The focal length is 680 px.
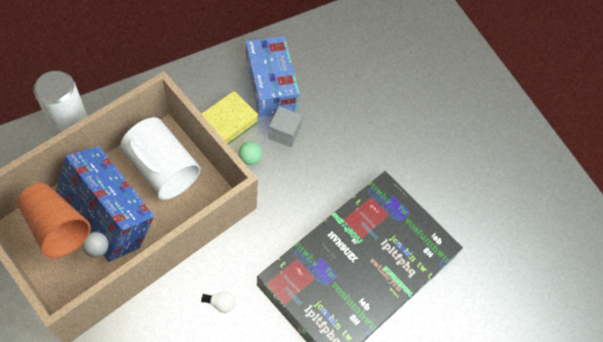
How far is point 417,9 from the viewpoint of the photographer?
1.441 metres

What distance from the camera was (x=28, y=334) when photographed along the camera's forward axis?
1.088 metres

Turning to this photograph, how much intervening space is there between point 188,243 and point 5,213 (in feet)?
1.057

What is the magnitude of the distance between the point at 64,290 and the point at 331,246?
1.440ft

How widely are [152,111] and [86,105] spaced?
5.52 inches

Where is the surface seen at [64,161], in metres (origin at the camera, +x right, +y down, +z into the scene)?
(-0.382, -0.015, 1.113)

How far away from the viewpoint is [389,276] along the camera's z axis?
3.665 feet

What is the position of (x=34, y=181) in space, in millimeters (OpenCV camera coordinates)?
(-444, 17, 1148)

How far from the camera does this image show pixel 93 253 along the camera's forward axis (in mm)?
1071

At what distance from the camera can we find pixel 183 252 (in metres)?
1.129

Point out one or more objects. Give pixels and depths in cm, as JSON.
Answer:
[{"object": "cup", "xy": [50, 215], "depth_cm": 101.9}, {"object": "bulb", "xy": [221, 301], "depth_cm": 109.8}, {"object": "mug", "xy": [159, 158], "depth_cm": 114.3}]

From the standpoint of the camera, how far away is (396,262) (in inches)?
44.42

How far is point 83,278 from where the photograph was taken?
1130mm

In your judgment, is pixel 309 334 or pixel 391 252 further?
pixel 391 252

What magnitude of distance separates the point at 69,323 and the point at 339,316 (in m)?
0.408

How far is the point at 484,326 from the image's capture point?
3.765 feet
